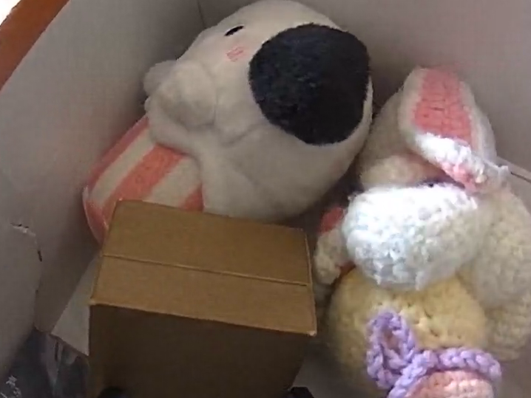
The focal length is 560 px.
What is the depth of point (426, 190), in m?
0.126
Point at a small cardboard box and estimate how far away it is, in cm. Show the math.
Pixel: (198, 317)
Edges: (88, 304), (309, 340)
Span in the image = √((309 − 88)² + (340 − 304)²) = 224 px
True span ≈ 4.4 cm
Depth = focal length × true span / span in the image = 560 × 4.4 / 224 = 11.0 cm
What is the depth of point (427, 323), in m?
0.128
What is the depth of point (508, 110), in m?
0.162
